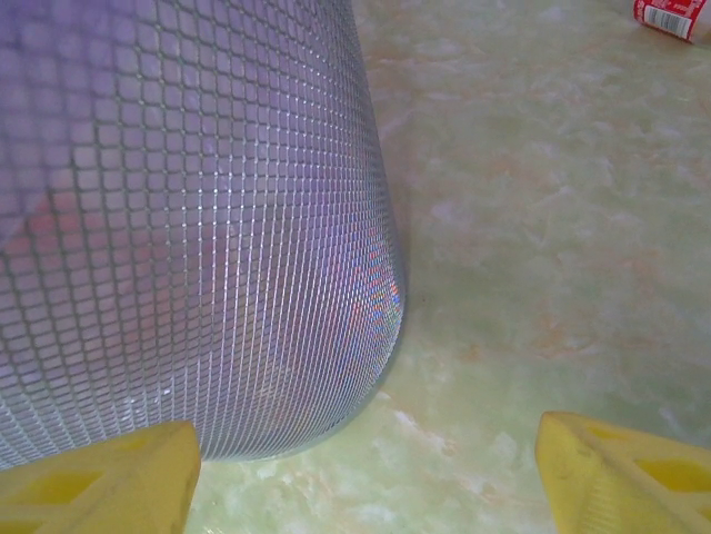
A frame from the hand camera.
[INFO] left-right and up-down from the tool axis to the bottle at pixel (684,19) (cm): right: 23.0 / up: 10.4
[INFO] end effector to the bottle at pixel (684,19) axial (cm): 28.2
